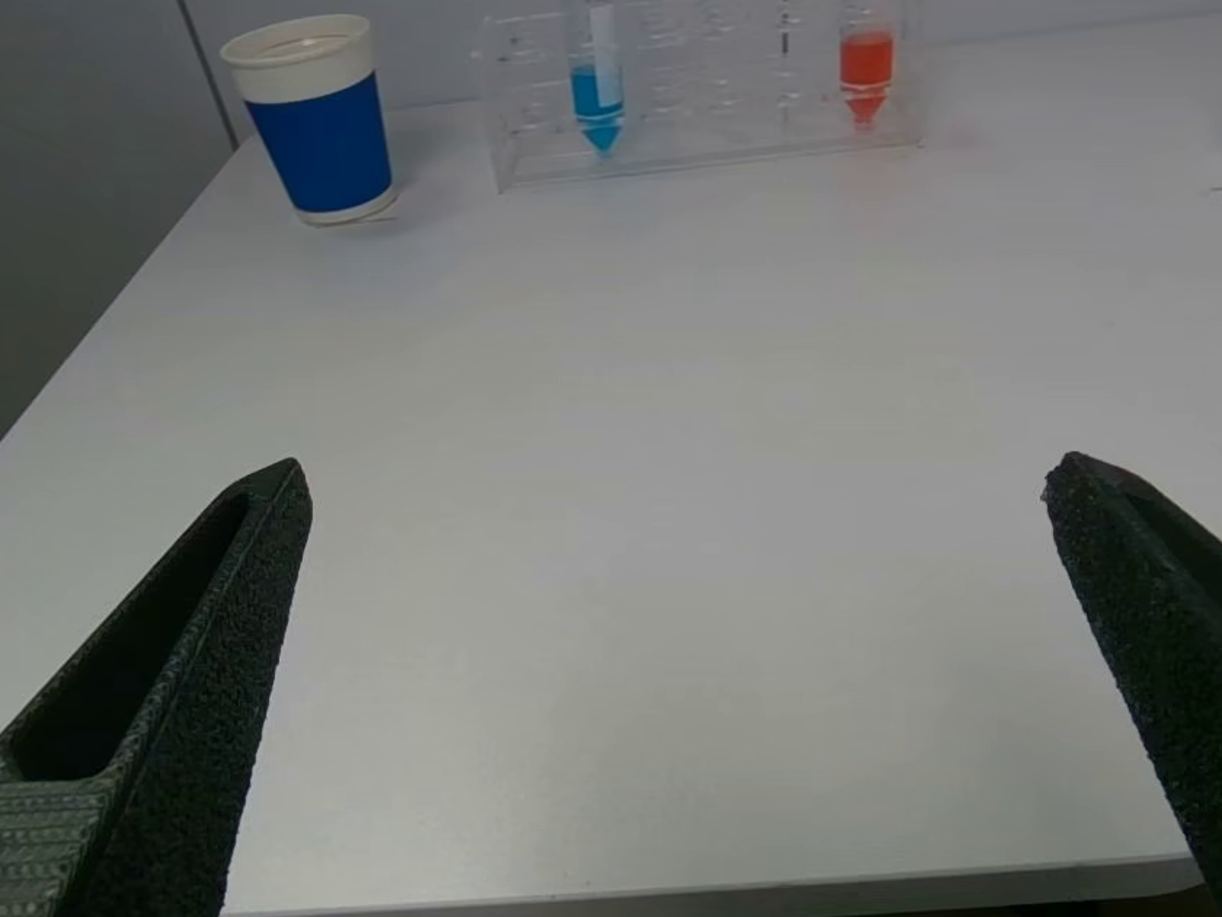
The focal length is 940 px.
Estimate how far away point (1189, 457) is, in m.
0.305
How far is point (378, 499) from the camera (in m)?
0.343
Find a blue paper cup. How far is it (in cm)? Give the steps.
Pixel: (298, 63)
Opposite edges: (257, 130), (380, 112)
Apparent size = sqrt((380 - 257)^2 + (130 - 112)^2) = 124 px
True size: about 6.5 cm
Distance = focal length * true size / apparent size = 940 * 6.5 / 124 = 49.3 cm
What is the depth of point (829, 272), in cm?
42.2
